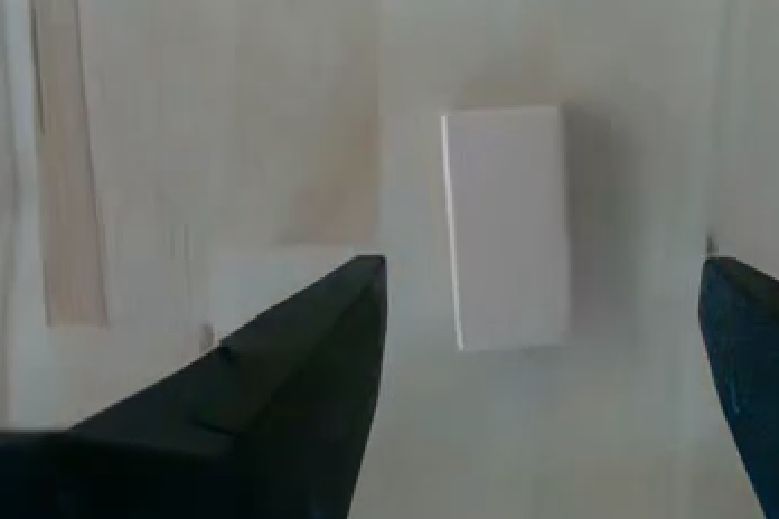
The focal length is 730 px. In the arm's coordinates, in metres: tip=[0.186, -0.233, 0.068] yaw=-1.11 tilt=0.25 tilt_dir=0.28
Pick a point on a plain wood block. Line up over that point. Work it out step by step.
Plain wood block: at (502, 146)
Where the gripper would land: (518, 212)
Gap right in the picture ≈ -0.004 m
Gap up in the picture ≈ 0.017 m
Picture right, in the arm's axes = (cos(yaw), sin(yaw)) = (cos(-1.11), sin(-1.11)) = (0.445, -0.896)
Picture up, in the arm's axes = (-sin(yaw), cos(yaw)) = (0.896, 0.445)
Move = gap right * picture right + gap up * picture up = -0.004 * (0.445, -0.896) + 0.017 * (0.896, 0.445) = (0.013, 0.011) m
Target = tip + move = (0.186, -0.233) + (0.013, 0.011) = (0.199, -0.222) m
Length of the move = sqrt(0.013^2 + 0.011^2) = 0.017 m
Lined up to begin with (within 0.02 m)? 0.017 < 0.02, so yes
